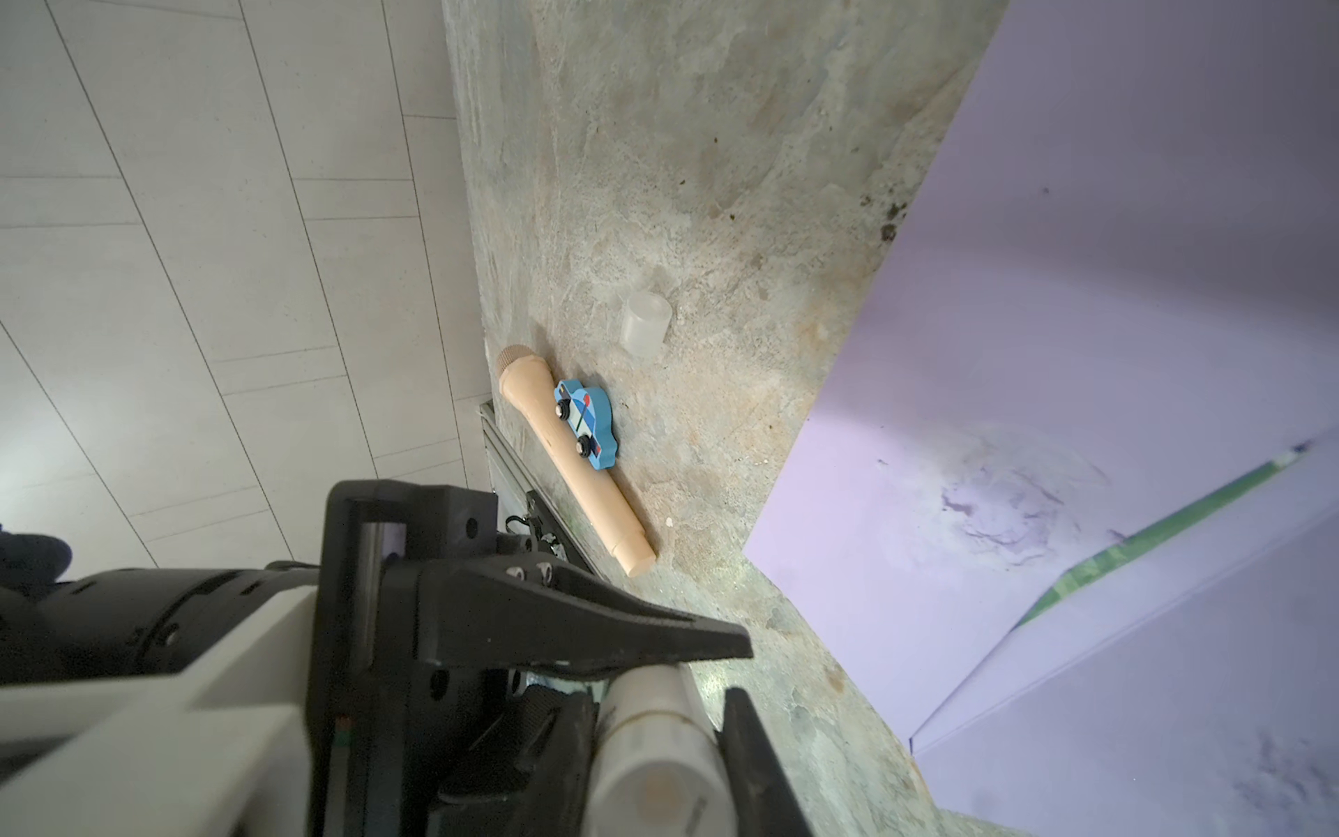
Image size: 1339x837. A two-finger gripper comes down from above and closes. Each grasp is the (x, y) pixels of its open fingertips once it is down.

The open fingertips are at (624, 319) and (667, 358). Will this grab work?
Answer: Yes

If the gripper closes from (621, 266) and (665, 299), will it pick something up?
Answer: No

